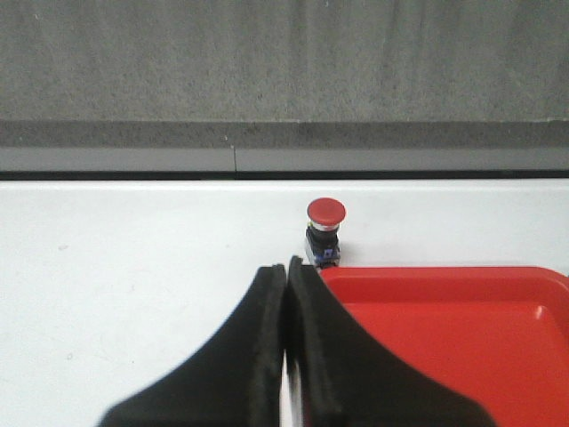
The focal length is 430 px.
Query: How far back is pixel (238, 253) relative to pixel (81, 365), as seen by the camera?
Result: 3.8 inches
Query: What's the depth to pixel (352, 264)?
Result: 18.6 inches
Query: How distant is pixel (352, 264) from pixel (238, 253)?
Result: 5.0 inches
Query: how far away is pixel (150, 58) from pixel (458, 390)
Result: 22.0 inches
